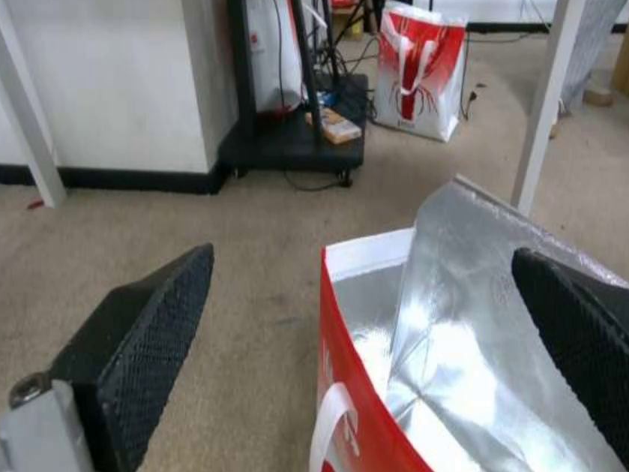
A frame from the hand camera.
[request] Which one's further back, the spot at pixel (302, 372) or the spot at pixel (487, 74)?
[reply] The spot at pixel (487, 74).
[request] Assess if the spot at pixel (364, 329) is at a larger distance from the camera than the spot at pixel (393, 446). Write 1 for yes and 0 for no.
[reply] 1
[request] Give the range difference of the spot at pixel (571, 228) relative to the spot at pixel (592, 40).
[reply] Around -0.423 meters.
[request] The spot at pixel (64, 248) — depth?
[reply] Around 0.907 meters.
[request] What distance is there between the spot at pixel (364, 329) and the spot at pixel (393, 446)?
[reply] Around 0.167 meters.
